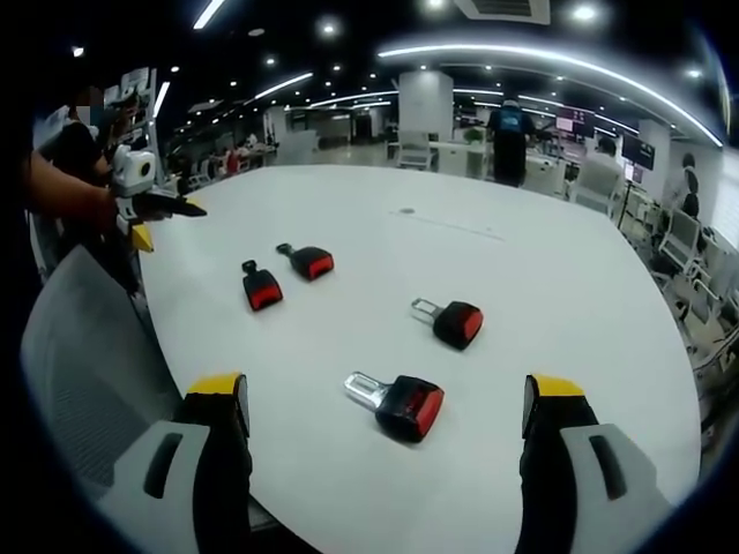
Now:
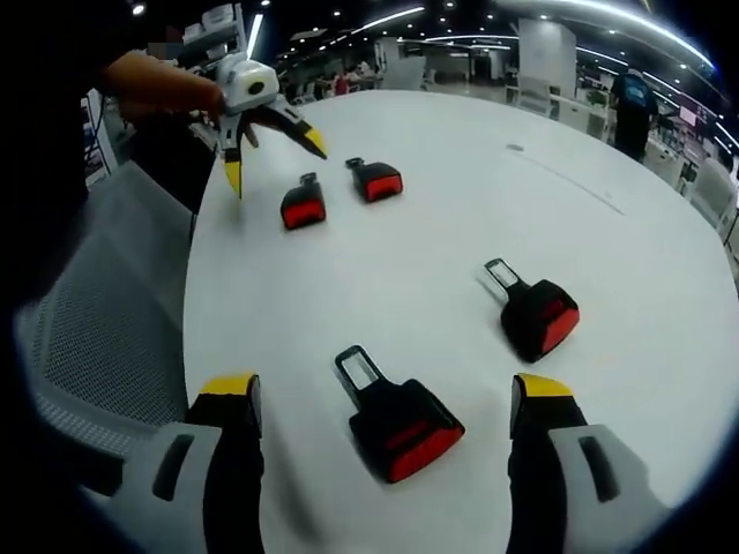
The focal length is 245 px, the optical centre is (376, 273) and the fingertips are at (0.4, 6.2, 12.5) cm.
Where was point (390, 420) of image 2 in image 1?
[400, 402]
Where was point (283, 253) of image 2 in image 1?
[260, 329]
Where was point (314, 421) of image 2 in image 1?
[349, 429]
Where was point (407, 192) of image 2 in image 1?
[335, 267]
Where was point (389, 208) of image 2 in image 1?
[329, 281]
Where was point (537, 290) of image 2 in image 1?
[450, 308]
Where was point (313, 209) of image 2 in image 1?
[272, 292]
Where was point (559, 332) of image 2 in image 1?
[473, 327]
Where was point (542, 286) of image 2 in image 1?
[453, 305]
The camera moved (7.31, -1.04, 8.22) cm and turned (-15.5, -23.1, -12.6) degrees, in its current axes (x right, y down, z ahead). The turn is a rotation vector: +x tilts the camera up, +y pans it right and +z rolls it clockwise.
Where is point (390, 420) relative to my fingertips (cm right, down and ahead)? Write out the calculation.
Same point in image 1: (400, 402)
Lens distortion: noticeable, but triangulation still works here
Without the rotation = (400, 402) rotated by (15.5, 23.1, 12.6) degrees = (478, 347)
Parallax in x = 478 − 390 = 88 px
Pixels from centre = 478 − 376 = 102 px
Depth = (focal length × move right − pixels from centre × move ahead) / parallax = (245 × 7.31 − 102 × 8.22) / 88 = (1790.95 − 838.44) / 88 = 952.51 / 88 = 10.8 cm
Right of the camera ≈ 0.7 cm
Down from the camera ≈ 7.5 cm
From the fingertips = (right, down, depth) − fingertips = (0.7, 7.5, 10.8) − (0.4, 6.2, 12.5) = (0.3, 1.3, -1.7) cm
Would closing now pinch that exact spot? maybe
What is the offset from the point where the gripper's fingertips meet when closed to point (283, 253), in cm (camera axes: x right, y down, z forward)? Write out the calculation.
Same point in image 1: (260, 329)
Lens distortion: too large to triangulate
Depth ≈ 25.6 cm
Right of the camera ≈ -10.3 cm
Down from the camera ≈ -2.2 cm
From the fingertips = (right, down, depth) − fingertips = (-10.3, -2.2, 25.6) − (0.4, 6.2, 12.5) = (-10.7, -8.4, 13.1) cm
Would closing now pinch that exact spot? no
